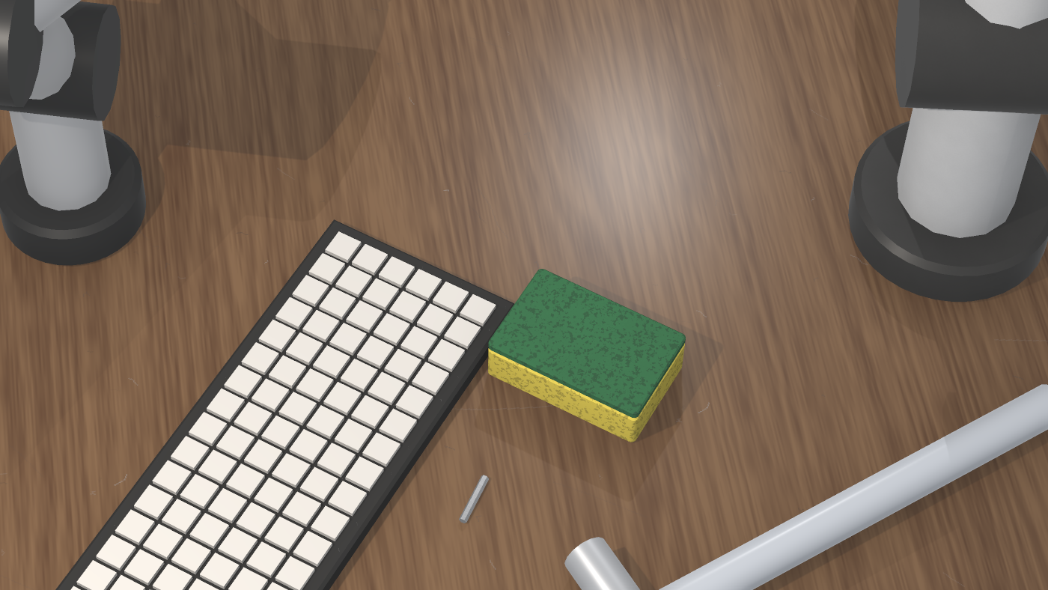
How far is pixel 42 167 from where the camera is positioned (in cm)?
154.1

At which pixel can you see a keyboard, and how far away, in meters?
(302, 428), 1.511 meters

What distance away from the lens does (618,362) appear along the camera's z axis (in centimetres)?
151.9

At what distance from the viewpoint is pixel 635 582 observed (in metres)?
1.473

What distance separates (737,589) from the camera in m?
1.450

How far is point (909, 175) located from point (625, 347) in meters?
0.206

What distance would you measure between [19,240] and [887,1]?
0.596m

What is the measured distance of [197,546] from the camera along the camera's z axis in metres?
1.460

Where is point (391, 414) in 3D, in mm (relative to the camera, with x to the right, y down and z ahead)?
(-77, 70, 1514)

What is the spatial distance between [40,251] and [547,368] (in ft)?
1.061

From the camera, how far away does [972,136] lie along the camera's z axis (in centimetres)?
149.9

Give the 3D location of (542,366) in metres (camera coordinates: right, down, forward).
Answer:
(0.011, 0.042, 1.517)

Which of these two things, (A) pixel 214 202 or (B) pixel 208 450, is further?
(A) pixel 214 202

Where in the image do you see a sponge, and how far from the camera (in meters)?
(586, 354), 1.522 meters

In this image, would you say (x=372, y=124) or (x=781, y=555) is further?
(x=372, y=124)

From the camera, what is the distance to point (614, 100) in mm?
1678

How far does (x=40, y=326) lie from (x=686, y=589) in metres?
0.428

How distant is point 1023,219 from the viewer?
5.202 feet

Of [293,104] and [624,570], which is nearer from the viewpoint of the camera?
[624,570]
